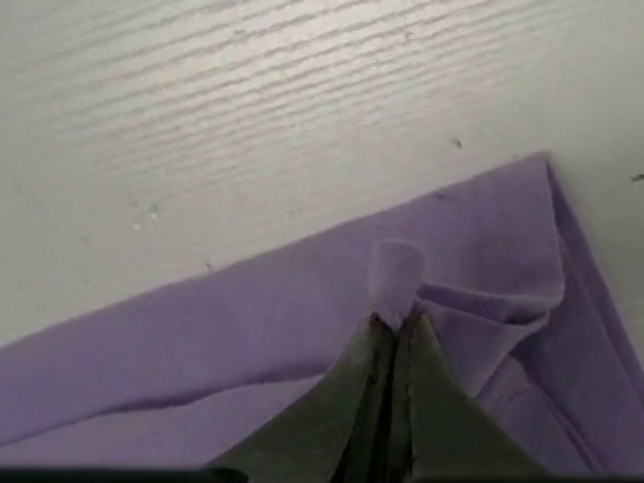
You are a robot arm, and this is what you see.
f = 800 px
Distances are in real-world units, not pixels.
So how far is the spot at <340, 114> from the spot at <529, 380>?
=> My estimate is 9.3 centimetres.
What distance is the spot at <80, 250> from the camera at?
=> Roughly 24.7 centimetres.
What depth does the camera see the spot at <340, 114> at?
=> 22.5 centimetres.
depth of the spot at <569, 431>
=> The spot at <569, 431> sits about 22.6 centimetres away.
For this image, determine the depth of the spot at <486, 376>.
=> Approximately 22.2 centimetres.
